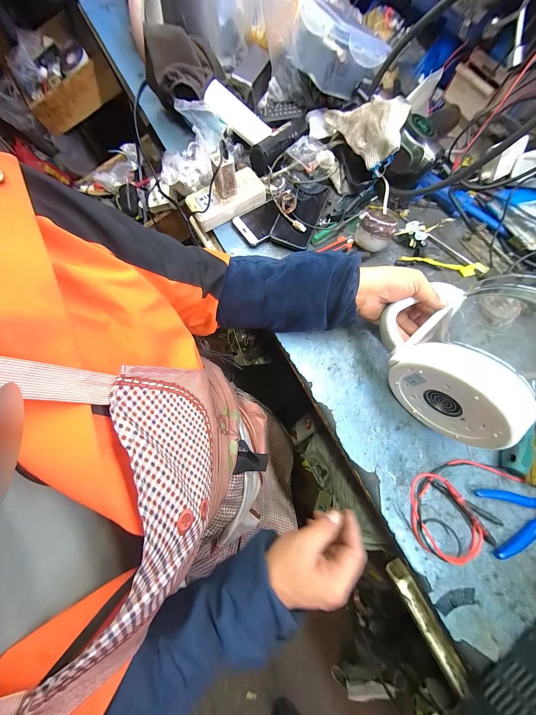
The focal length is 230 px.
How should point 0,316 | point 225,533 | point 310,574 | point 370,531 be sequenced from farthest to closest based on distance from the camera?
point 370,531 → point 225,533 → point 310,574 → point 0,316

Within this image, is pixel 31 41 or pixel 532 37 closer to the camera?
pixel 532 37

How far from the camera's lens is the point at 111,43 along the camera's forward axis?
2.323 ft

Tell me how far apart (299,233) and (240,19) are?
0.478 meters

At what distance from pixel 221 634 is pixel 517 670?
1.101 feet

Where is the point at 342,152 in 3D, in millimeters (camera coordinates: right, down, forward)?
(156, -428, 489)

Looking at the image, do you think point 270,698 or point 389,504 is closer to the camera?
point 389,504

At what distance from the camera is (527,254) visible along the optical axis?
437 mm

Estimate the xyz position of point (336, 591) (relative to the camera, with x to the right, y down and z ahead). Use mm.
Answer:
(75, 256, 256)

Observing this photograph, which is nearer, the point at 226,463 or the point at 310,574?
the point at 310,574

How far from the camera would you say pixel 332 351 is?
1.308 ft

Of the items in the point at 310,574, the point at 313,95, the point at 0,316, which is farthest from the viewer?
the point at 313,95

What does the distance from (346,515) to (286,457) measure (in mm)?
377

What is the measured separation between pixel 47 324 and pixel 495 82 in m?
0.844

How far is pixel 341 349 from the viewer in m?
0.400

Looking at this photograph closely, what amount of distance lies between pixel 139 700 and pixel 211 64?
95.2 centimetres

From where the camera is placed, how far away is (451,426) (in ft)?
1.042

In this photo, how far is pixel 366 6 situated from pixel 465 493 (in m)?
1.128

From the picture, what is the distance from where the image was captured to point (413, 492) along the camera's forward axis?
0.330m

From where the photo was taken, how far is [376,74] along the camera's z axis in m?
0.440

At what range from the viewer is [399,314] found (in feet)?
1.282

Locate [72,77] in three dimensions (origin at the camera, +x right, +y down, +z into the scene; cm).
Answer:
(-66.3, -95.0, 79.7)

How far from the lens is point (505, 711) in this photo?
24.5cm
